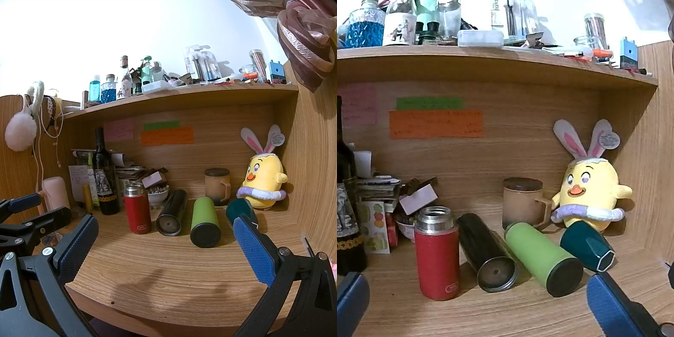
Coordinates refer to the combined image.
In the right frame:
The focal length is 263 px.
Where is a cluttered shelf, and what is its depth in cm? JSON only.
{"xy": [435, 60], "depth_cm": 34.8}
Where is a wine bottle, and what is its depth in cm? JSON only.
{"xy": [338, 196], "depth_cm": 35.8}
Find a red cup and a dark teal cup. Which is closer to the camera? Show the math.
Red cup: pixel (437, 256), depth ≈ 33.3 cm
Dark teal cup: pixel (588, 245), depth ≈ 42.0 cm
Compare the depths: 33.3 < 42.0
Closer: red cup
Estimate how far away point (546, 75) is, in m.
0.458
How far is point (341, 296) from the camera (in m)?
0.084
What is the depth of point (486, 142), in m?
0.590
